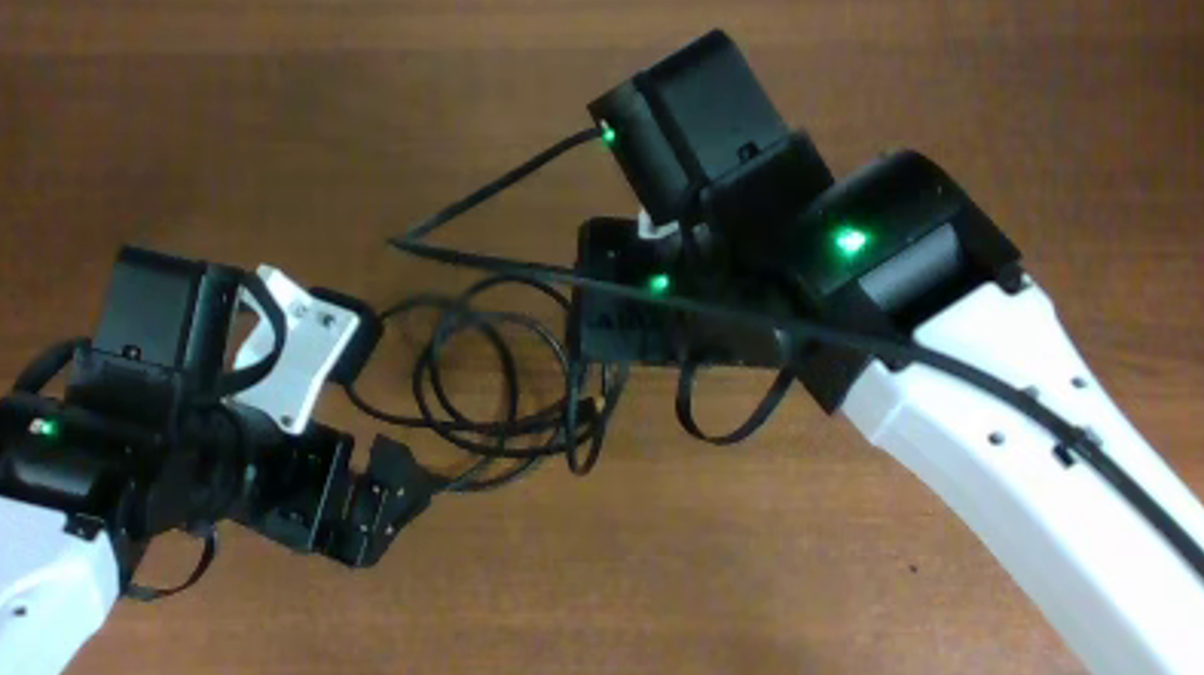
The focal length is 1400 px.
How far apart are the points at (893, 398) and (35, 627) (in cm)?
31.0
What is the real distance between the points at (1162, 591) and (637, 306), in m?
0.263
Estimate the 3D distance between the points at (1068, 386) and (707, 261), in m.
0.151
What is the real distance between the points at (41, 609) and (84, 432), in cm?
7.9
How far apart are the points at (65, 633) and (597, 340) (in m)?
0.260
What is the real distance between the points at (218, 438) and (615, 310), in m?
0.197
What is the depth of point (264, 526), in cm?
71.1
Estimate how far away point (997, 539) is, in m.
0.459
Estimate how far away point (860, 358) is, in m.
0.454
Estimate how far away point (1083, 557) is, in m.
0.424
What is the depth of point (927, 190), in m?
0.470
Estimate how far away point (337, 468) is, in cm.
69.3
